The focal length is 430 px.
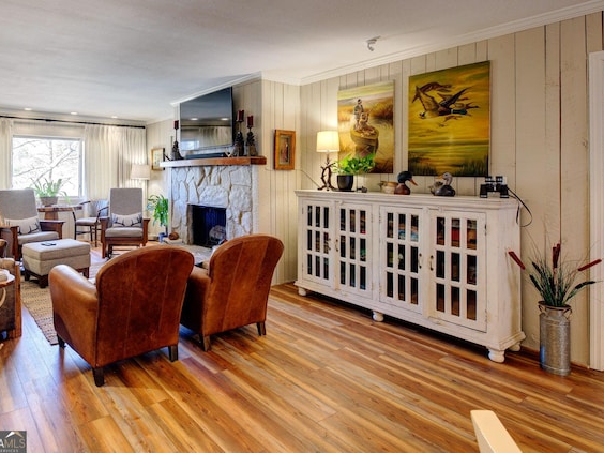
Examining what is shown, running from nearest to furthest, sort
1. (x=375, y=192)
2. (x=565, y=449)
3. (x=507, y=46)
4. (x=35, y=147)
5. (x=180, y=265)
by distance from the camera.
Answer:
(x=565, y=449) < (x=180, y=265) < (x=507, y=46) < (x=375, y=192) < (x=35, y=147)

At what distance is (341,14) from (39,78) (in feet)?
12.7

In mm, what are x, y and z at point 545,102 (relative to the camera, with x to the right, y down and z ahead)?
(1728, -881, 3076)

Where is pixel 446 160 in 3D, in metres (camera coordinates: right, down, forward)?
(1.21, -0.56, 3.64)

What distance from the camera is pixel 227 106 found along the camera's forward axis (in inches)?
202

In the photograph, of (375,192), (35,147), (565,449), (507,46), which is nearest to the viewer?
(565,449)

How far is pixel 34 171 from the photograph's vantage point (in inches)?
305

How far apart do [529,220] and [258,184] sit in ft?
9.08

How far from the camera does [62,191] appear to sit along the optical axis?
7.98m

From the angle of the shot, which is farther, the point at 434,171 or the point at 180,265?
the point at 434,171

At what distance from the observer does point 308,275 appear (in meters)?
4.56

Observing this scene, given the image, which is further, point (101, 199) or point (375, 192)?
point (101, 199)

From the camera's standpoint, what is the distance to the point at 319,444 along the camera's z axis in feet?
6.80

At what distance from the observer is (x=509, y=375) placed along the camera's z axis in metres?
2.82

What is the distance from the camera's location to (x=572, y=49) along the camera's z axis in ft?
9.63

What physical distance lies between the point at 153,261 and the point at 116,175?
6544 millimetres

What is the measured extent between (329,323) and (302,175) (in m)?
2.05

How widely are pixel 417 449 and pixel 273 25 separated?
9.64 ft

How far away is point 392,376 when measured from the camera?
2.79 m

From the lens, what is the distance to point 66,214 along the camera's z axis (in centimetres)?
802

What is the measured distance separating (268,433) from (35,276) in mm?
4418

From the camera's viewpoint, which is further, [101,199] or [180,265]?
[101,199]

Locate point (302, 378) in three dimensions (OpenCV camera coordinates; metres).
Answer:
(0.00, 0.97, 2.76)
